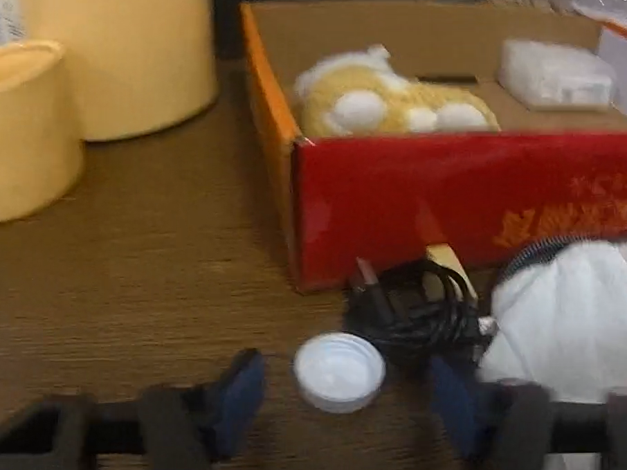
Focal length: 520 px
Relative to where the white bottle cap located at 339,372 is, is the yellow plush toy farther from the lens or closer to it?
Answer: farther
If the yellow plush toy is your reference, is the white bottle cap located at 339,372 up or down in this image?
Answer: down
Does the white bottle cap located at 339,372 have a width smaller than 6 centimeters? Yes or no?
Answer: yes
